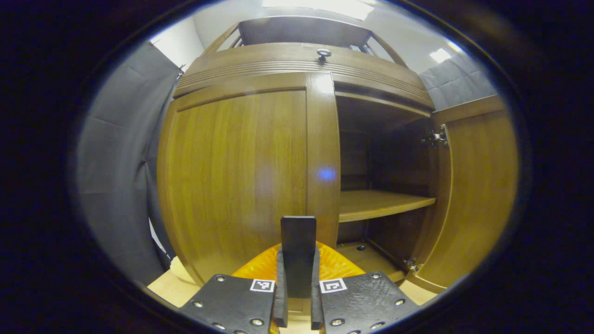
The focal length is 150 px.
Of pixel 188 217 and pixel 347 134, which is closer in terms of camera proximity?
pixel 188 217

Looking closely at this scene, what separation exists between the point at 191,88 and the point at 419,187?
56.6 centimetres

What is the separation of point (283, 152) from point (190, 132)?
0.163 m

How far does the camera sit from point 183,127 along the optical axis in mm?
191

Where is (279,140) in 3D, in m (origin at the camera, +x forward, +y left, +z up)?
(0.181, 0.021, 0.041)

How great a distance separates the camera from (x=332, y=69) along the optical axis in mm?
200

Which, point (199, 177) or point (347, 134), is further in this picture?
point (347, 134)

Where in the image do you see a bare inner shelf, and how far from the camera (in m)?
(380, 204), 0.260 m

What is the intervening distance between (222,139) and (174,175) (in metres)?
0.123

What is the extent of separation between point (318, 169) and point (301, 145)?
3.8 centimetres

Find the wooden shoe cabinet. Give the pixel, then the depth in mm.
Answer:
(297, 65), 196 mm

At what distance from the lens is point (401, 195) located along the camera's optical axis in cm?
33.4

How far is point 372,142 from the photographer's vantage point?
558mm

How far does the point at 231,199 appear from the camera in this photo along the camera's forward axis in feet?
0.603

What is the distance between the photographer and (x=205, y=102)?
18.6 centimetres

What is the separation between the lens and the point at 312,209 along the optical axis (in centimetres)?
16.8

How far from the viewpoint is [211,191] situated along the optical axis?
18.7 centimetres

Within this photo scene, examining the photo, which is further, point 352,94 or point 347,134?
point 347,134

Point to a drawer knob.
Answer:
(323, 54)

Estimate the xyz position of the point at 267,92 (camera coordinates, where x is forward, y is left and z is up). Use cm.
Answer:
(18.3, 4.0, 12.5)
